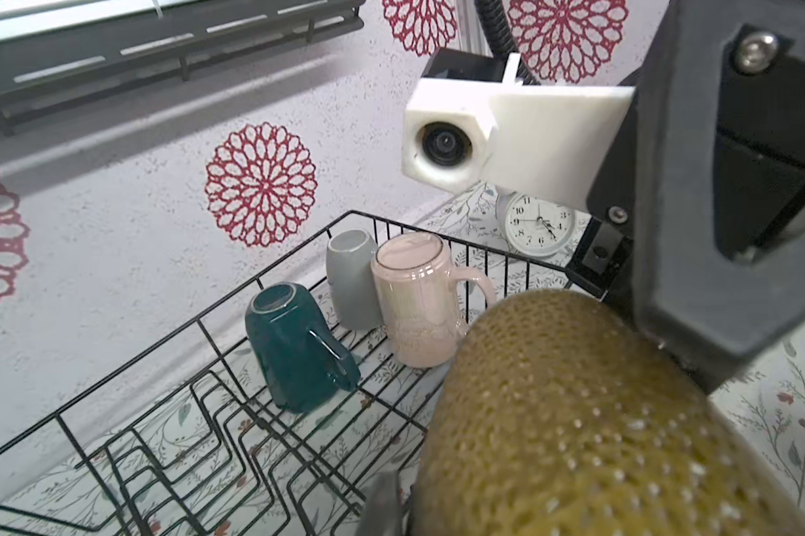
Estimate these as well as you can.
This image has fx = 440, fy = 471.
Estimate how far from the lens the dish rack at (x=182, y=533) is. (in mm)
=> 399 mm or so.
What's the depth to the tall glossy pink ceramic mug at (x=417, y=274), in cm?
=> Roughly 41.6 cm.
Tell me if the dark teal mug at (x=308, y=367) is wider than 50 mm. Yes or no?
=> yes
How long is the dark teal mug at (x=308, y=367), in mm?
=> 125 mm.
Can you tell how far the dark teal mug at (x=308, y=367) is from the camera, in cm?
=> I'd say 43.6 cm.
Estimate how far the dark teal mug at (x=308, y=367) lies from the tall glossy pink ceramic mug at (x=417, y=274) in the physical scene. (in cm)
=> roughly 14.0 cm
